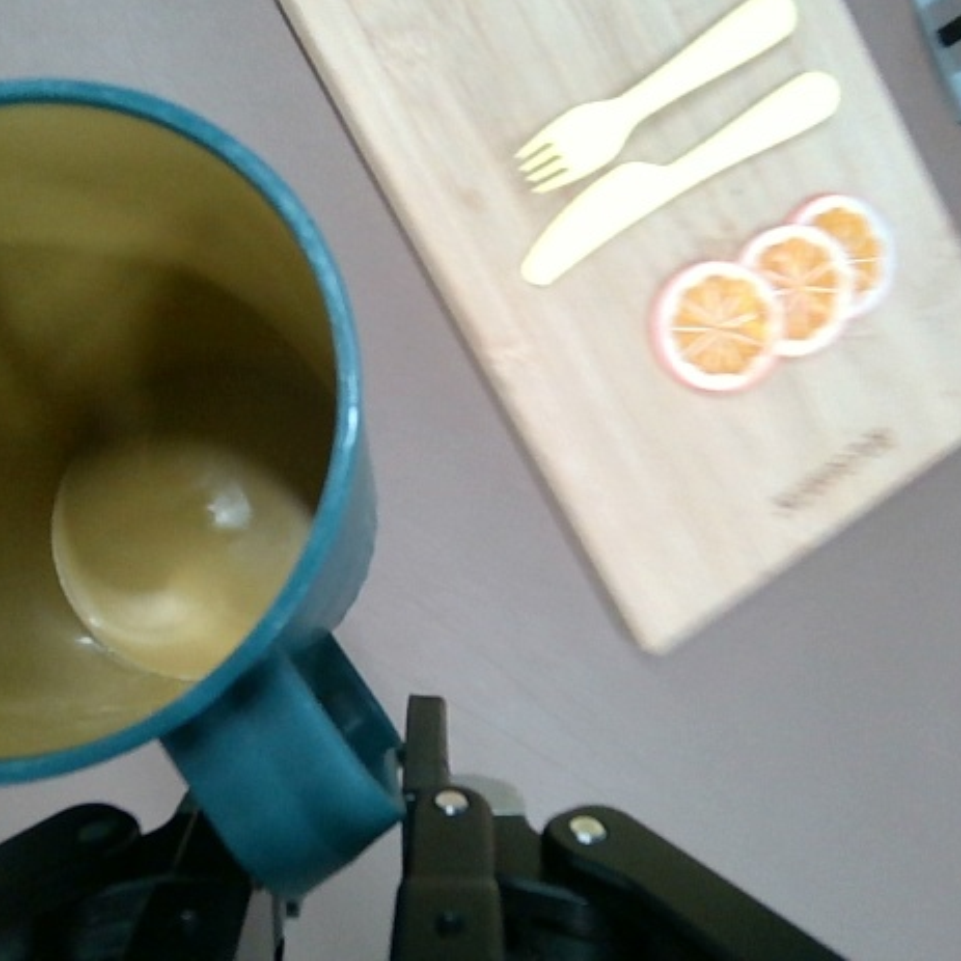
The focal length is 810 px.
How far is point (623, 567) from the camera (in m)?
0.350
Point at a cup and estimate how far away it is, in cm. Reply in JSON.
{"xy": [59, 495], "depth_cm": 16.9}
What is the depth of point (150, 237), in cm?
12.1
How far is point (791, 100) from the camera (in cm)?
36.0
